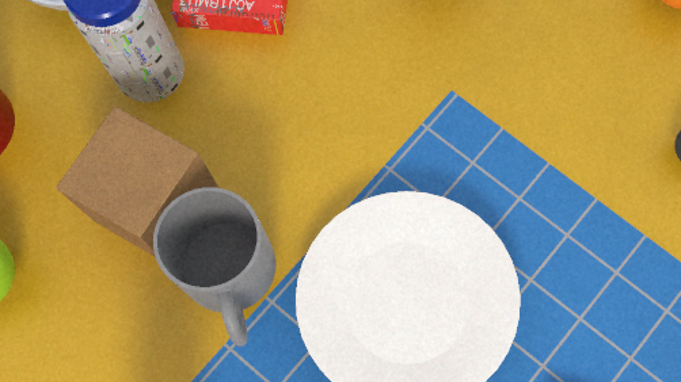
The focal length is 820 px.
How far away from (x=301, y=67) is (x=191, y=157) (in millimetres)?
165

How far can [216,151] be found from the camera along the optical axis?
71.3 cm

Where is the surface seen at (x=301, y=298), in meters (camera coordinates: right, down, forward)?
(-0.030, 0.085, 0.644)

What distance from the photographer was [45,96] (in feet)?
2.422

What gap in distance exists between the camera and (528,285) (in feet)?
2.164

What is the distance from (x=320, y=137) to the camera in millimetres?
712

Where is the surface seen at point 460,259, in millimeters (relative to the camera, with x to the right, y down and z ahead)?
(98, 56, 663)

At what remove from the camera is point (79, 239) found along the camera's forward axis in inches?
27.28

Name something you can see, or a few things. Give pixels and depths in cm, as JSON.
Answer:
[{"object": "plate", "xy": [407, 301], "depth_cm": 65.6}]

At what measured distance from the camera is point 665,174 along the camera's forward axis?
2.249 ft

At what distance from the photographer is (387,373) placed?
634 mm

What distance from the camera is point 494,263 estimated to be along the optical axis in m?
0.650

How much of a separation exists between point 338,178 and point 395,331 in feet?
0.463
